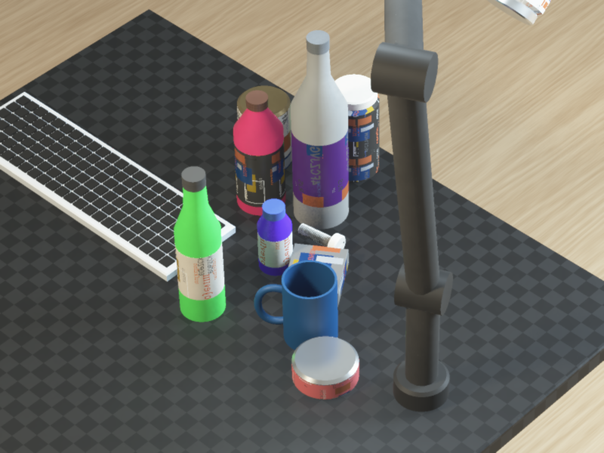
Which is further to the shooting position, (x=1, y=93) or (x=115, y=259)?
(x=1, y=93)

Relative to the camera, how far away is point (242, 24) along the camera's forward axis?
4.396 meters

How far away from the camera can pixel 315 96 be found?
2844mm

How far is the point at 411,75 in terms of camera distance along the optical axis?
2.259 meters

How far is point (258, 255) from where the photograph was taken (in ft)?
9.574

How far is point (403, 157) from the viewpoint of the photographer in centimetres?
237.9

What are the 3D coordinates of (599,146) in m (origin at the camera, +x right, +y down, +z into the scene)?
(0.557, -0.149, 4.097)

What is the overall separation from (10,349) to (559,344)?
0.710 meters

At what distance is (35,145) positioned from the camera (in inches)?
121.97

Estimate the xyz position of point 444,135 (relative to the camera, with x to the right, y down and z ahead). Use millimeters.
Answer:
(269, -172, 4130)

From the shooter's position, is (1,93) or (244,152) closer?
(244,152)

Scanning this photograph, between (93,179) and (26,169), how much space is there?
98 millimetres

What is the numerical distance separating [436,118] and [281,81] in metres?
0.318

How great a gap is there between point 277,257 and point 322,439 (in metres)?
0.299

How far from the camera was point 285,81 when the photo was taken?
426.0 cm

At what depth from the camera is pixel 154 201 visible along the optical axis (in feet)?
9.858

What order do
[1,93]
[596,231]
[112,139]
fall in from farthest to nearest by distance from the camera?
1. [1,93]
2. [596,231]
3. [112,139]

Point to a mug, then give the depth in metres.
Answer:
(304,302), 2.747 metres
